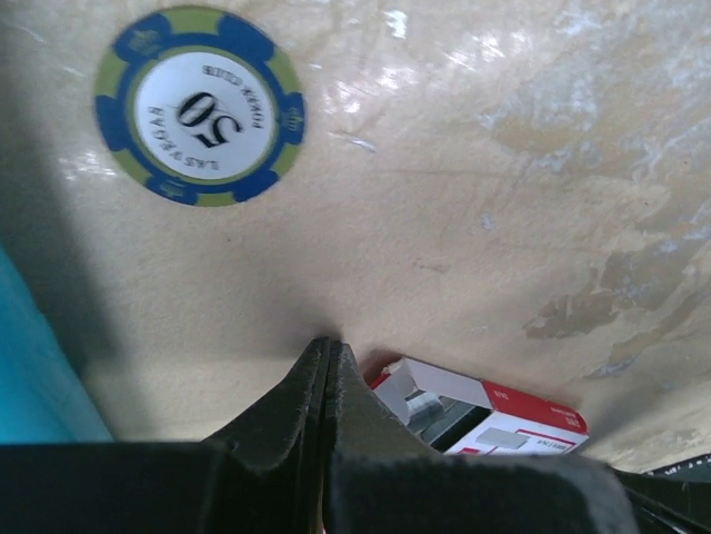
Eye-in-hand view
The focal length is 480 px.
Prompt: Distance, the box located at <478, 409> to the chip located at <200, 107>? A rough figure will do.
Response: 135 mm

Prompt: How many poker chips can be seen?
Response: There is one poker chip.

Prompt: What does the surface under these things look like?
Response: It is a beige surface with worn, scuffed patches.

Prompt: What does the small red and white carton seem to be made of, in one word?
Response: Cardboard

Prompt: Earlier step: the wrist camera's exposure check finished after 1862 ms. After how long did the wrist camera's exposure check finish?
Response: After 1862 ms

Prompt: The table located at <546, 167> is how far from point <234, 438>? A rough figure will do.
Response: 99 mm

Prompt: In this picture, how far from the camera is the chip located at <200, 107>? A rough figure will do.
Response: 92 mm

Prompt: I need to know if the table located at <546, 167> is closer than 78 mm to the camera. Answer yes or no.
Response: no

